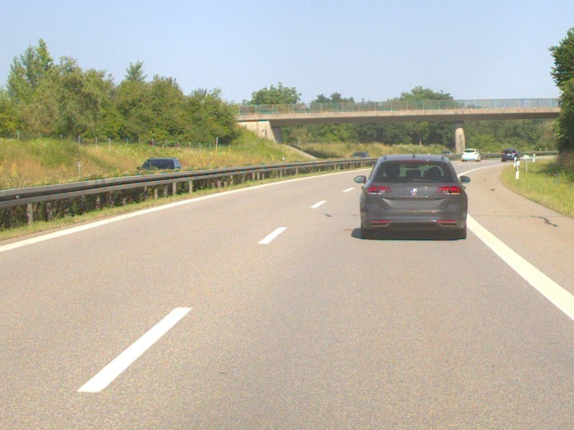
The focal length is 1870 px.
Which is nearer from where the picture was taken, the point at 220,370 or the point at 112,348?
the point at 220,370

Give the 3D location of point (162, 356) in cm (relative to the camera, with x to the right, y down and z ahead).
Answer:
(-89, 100, 1347)

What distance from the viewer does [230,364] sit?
13103 mm

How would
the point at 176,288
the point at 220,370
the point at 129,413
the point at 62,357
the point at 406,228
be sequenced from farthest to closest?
1. the point at 406,228
2. the point at 176,288
3. the point at 62,357
4. the point at 220,370
5. the point at 129,413

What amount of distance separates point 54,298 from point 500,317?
4540 mm

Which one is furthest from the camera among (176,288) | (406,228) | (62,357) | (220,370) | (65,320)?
(406,228)

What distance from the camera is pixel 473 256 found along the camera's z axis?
2580cm

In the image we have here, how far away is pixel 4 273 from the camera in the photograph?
21806mm

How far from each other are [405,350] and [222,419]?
150 inches

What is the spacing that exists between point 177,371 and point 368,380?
1.30 meters

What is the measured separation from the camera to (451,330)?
15427 mm

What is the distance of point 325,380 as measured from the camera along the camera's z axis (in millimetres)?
12210

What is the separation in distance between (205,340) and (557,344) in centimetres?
274

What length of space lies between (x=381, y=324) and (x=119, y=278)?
5.82m

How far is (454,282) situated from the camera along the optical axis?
2085 centimetres

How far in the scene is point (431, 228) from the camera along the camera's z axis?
2884 cm

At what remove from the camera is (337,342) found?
14.5 m

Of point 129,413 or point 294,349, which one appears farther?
point 294,349

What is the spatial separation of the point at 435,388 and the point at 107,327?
14.9 ft

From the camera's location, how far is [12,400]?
11158 mm

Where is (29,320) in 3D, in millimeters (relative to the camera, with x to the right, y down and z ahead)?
(-2205, 894, 16191)

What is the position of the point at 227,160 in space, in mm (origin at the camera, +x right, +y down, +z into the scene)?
(-2072, -1885, 65594)

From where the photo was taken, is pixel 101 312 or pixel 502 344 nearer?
pixel 502 344
